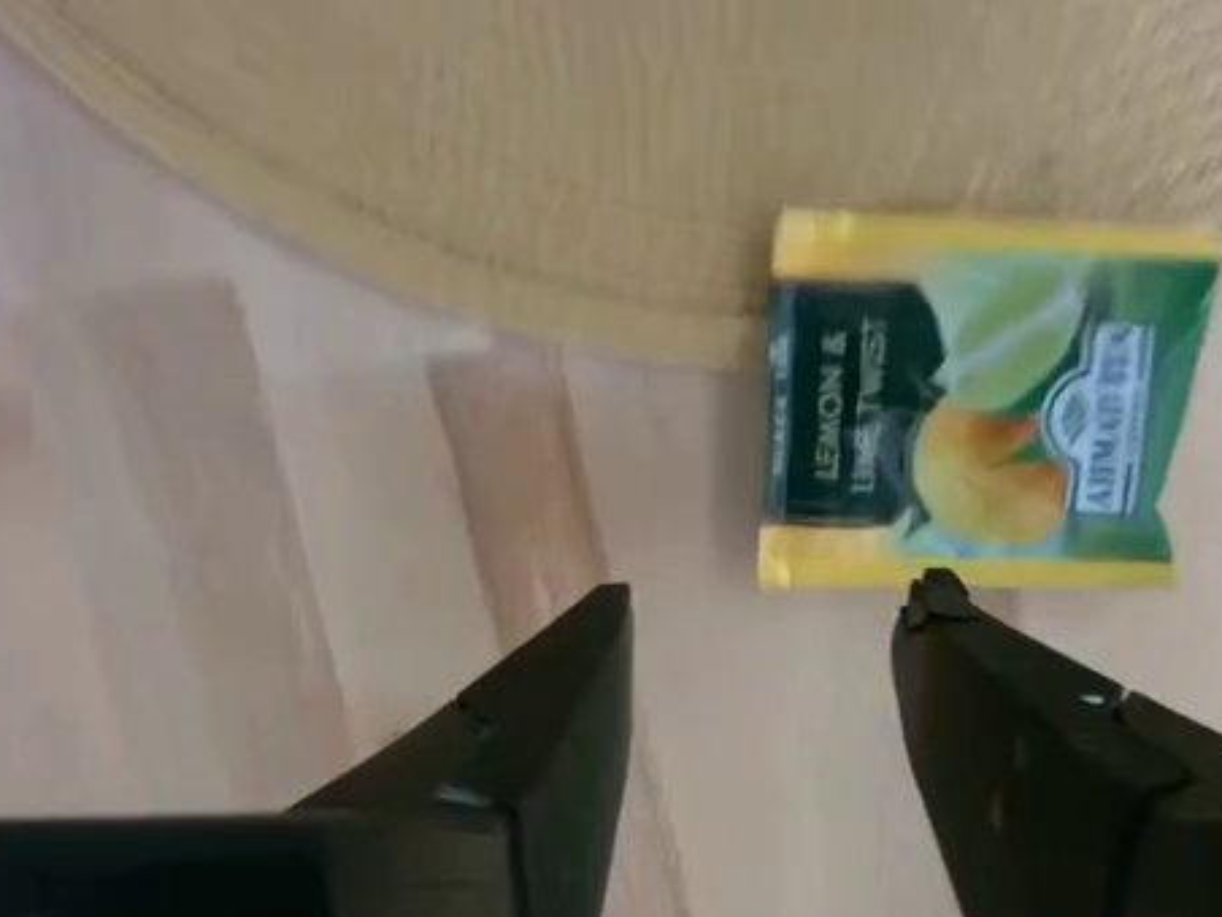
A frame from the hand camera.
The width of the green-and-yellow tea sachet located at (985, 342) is 7 centimeters.
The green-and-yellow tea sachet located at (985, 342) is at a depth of 15 centimeters.
